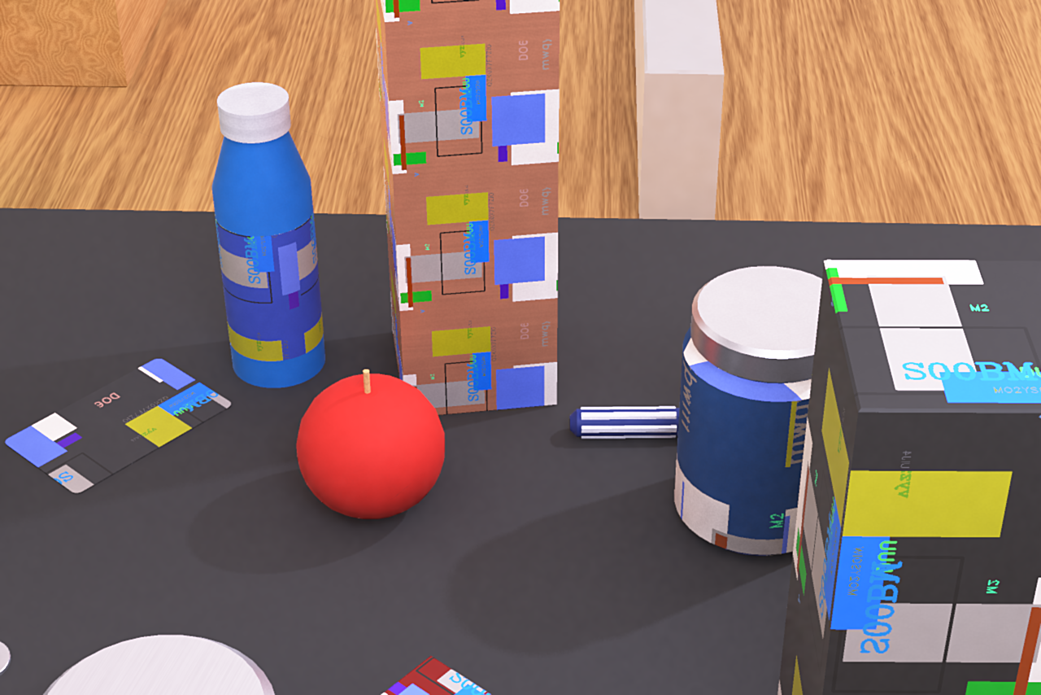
Compare the depth of the jar at (746, 408) and the card at (117, 426). Which is farther?
From the camera's viewpoint, the farther of the jar at (746, 408) and the card at (117, 426) is the card.
How far back from the lens is the screwdriver at (625, 422)?
The screwdriver at (625, 422) has a depth from the camera of 79.4 cm.
Tell me the distance between the camera and the bottle at (267, 241).
The bottle at (267, 241) appears at a camera distance of 78.8 cm.
